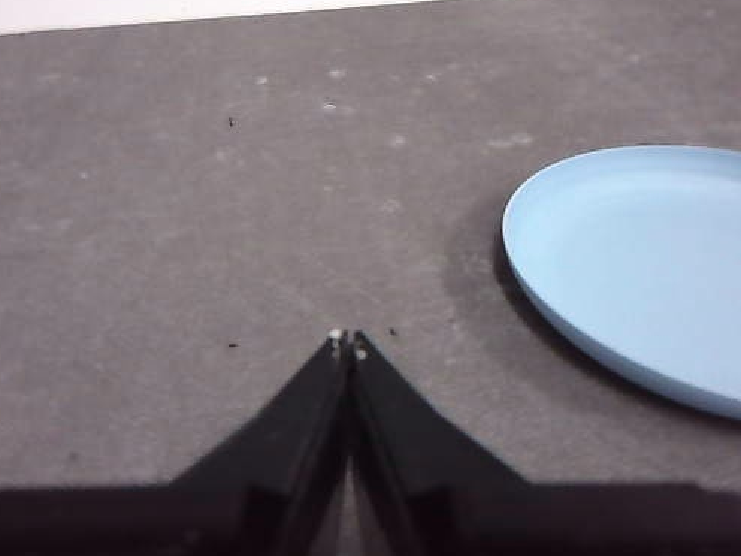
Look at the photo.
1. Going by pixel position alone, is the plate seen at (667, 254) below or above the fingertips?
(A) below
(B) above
B
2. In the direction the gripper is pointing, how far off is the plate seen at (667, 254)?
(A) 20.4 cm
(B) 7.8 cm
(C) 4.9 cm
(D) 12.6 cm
A
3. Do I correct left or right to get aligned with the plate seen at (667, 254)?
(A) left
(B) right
B
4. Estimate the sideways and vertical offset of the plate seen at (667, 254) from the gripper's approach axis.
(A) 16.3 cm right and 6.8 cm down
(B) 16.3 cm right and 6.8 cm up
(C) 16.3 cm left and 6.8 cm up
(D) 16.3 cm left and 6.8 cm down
A
